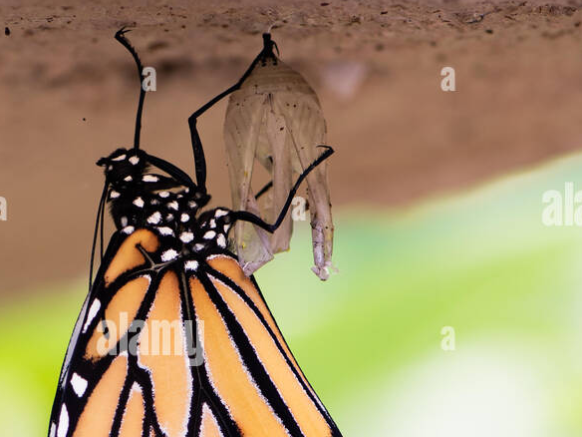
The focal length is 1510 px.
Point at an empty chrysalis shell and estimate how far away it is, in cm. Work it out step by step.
Location: (283, 156)
Edges: (267, 34), (283, 249)
Apparent span = √((283 − 267)² + (249 − 34)²) = 216 px
Physical span ≈ 2.0 cm
Distance from the camera = focal length × physical span ÷ apparent span = 1510 × 2.0 ÷ 216 = 14.0 cm
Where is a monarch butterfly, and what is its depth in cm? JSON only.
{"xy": [176, 435], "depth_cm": 16.0}
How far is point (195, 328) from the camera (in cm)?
15.8
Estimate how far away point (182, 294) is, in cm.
15.8
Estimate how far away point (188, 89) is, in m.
0.154
